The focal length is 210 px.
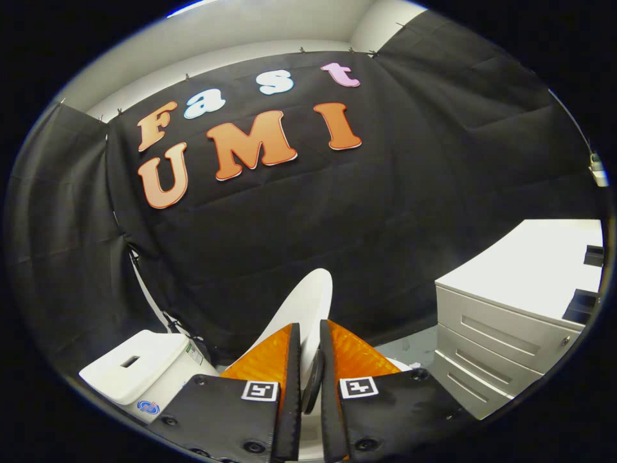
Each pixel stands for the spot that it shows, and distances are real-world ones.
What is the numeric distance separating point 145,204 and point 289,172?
779 mm

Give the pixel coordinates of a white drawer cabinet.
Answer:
(508, 321)

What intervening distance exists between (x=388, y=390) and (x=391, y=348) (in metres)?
1.197

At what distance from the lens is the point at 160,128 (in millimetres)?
811

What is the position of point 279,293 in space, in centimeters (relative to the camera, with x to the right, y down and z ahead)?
(-13.3, 32.1, 90.9)

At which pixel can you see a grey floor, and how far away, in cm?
(414, 347), 87.3 cm

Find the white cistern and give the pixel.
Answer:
[138,370]

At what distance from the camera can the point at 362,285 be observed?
3.048 ft

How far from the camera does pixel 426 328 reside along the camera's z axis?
39.58 inches

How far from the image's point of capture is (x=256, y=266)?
89.0 centimetres

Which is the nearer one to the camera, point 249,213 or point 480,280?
point 480,280

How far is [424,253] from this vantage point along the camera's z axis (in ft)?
3.083

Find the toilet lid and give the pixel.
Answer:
(302, 308)

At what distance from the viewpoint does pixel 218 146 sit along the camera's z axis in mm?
833

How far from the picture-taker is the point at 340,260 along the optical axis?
90.8 centimetres

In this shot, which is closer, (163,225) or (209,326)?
(163,225)

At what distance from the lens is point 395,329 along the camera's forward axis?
986 millimetres

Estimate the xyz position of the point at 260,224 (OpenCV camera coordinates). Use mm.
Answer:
(-201, -34, 870)

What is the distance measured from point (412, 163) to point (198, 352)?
125.8 cm

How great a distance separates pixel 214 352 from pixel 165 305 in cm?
47.3
